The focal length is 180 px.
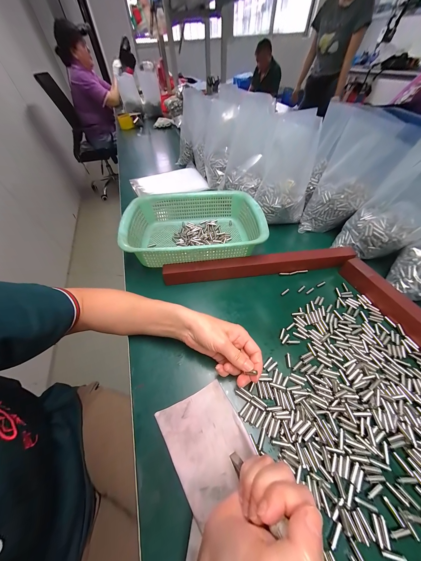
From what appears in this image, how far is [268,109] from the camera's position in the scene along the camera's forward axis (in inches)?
18.33

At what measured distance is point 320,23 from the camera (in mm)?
1285

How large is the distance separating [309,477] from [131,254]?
0.439 meters

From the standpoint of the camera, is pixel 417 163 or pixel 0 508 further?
pixel 417 163

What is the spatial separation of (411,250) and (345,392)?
0.286 m

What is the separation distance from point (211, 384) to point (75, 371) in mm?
600

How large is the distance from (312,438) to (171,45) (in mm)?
2026

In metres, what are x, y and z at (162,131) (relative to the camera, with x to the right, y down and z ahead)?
(-0.325, -1.015, 1.233)

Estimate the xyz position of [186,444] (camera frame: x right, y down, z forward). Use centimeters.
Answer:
(-2.8, 19.9, 22.0)

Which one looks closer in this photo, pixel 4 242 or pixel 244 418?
pixel 244 418

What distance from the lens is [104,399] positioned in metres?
0.375

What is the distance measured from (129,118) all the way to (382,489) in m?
1.673

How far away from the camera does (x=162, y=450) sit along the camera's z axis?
0.715 feet

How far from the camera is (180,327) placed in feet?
0.857

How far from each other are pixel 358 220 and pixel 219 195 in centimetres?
31.7

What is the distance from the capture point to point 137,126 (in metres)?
1.149

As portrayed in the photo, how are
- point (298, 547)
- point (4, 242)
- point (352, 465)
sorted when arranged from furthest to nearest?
point (4, 242) > point (352, 465) > point (298, 547)

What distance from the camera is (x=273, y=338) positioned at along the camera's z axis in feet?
0.994

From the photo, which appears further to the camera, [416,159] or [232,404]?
[416,159]

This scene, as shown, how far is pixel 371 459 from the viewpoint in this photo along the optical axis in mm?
210

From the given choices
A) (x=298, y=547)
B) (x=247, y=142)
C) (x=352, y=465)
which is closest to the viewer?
(x=298, y=547)

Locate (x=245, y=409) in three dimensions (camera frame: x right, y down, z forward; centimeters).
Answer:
(4.7, 17.1, 24.1)

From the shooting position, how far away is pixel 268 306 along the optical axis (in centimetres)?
34.0
